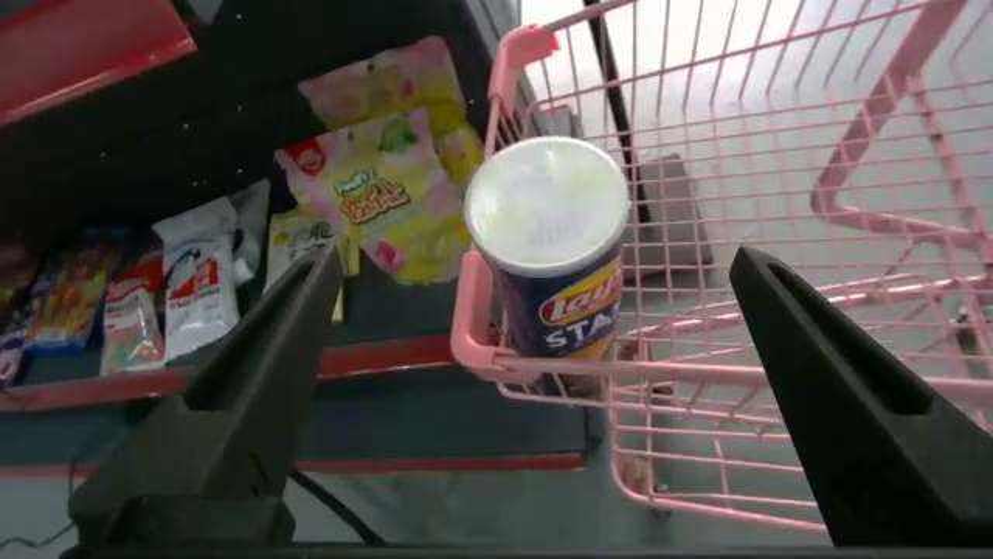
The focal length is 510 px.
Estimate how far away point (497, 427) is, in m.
0.91
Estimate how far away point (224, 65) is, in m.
0.62
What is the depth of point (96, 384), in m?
0.76
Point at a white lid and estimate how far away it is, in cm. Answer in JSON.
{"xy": [546, 196], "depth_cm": 20.5}
